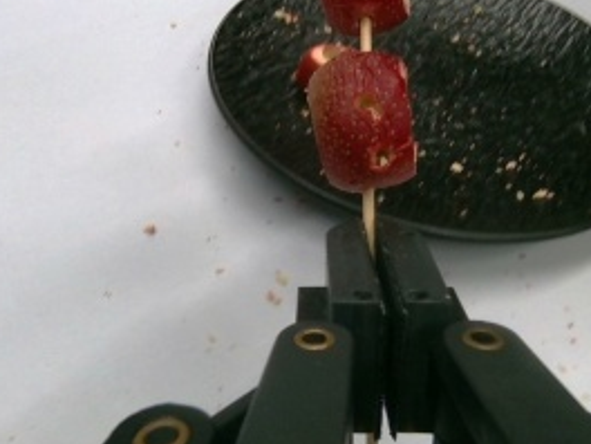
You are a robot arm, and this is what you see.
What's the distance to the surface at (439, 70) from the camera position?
0.248 meters

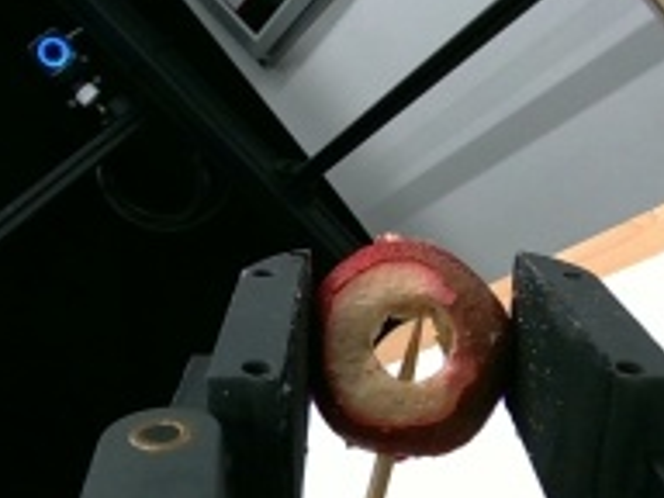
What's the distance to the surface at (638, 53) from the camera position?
1.324 meters

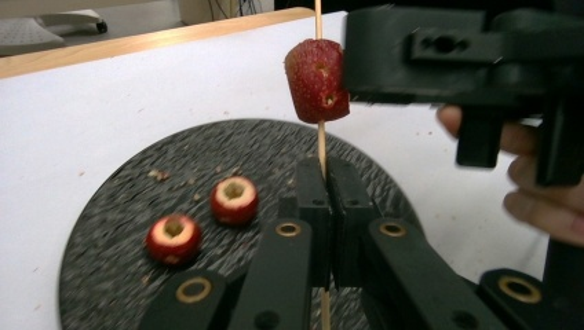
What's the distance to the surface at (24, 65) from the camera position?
0.344 meters

